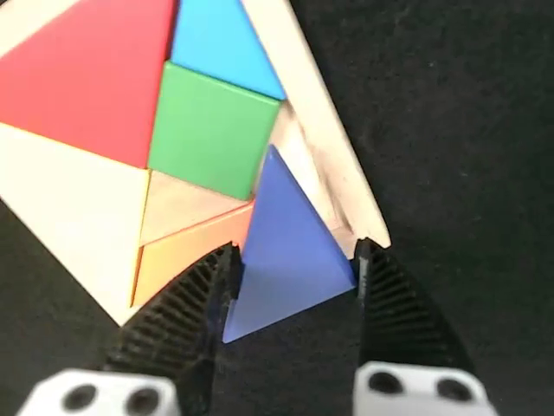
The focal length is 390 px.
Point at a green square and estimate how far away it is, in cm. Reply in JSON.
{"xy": [212, 130], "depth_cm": 12.2}
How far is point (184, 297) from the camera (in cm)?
10.2
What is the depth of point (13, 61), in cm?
11.9
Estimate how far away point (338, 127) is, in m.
0.121
